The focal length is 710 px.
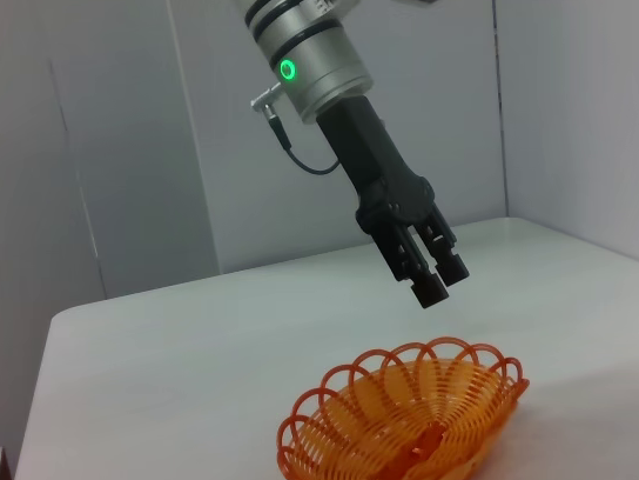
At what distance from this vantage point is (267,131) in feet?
2.835

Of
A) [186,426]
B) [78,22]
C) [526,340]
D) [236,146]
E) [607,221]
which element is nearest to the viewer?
[186,426]

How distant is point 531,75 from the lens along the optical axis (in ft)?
2.767

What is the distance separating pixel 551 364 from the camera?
542 millimetres

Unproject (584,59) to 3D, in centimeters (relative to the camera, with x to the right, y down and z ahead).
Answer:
(27.6, -18.8, 74.3)

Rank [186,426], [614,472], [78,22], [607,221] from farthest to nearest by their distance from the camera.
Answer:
[78,22] → [607,221] → [186,426] → [614,472]

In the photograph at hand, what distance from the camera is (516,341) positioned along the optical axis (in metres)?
0.586

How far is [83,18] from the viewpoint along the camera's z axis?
1.100 m

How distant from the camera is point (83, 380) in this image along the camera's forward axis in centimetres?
62.8

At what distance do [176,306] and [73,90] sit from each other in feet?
1.686

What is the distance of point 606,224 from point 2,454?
0.799 meters

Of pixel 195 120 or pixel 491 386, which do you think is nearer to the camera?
pixel 491 386

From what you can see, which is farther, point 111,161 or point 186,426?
point 111,161

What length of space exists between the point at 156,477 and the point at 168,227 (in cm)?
78.1

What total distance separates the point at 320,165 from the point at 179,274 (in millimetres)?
453

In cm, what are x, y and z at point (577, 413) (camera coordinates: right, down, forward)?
(16.9, 11.4, 47.2)

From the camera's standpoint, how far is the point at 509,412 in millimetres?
433

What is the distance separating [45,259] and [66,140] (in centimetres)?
20.1

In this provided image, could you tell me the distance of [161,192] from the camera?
46.99 inches

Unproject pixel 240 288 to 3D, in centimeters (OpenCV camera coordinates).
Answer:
(-9.1, 5.6, 81.3)

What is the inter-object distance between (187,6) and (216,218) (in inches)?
9.83

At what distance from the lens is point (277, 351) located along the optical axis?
0.631m

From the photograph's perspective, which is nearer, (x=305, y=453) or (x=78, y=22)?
(x=305, y=453)
